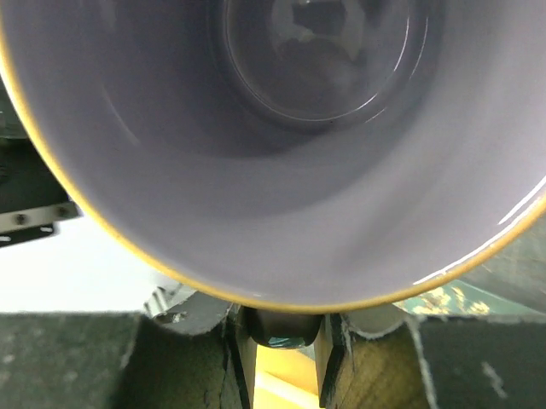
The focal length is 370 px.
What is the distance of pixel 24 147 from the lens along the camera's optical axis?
20.1 centimetres

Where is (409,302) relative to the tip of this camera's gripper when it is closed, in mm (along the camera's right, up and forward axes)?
(142, -88, 240)

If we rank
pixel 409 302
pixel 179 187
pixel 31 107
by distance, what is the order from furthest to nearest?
pixel 409 302 > pixel 179 187 > pixel 31 107

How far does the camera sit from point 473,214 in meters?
0.07

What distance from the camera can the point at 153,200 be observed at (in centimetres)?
7.6

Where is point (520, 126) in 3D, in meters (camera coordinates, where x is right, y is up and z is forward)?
(0.049, 0.015, 0.070)

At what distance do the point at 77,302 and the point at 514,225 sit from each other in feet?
2.81

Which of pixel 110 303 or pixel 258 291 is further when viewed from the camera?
pixel 110 303

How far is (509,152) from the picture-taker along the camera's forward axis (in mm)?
70

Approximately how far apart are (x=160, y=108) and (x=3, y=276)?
2.544 feet

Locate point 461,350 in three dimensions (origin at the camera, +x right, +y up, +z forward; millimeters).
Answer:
(16, -13, 31)

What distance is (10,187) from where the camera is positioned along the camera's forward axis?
0.19 meters

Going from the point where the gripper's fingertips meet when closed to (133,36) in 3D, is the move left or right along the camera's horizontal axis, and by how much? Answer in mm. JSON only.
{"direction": "left", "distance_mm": 38}

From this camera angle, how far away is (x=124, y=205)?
0.07 m

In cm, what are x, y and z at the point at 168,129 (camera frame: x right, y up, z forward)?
(-2.6, 1.9, 9.4)

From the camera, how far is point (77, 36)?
0.07 metres

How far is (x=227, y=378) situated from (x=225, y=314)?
0.040ft

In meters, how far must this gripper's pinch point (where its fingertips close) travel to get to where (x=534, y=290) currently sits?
0.29

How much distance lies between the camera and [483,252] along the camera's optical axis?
6.2 centimetres

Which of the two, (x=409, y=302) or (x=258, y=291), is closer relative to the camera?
(x=258, y=291)

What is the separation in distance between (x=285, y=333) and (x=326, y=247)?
39mm

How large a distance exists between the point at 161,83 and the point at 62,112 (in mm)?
33

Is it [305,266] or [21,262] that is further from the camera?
[21,262]

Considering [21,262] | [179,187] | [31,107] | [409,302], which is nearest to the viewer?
[31,107]

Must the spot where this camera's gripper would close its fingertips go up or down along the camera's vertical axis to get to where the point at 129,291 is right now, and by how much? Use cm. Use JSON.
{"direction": "down", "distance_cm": 17.4}

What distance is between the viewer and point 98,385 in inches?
1.23

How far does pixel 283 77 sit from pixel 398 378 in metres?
0.12
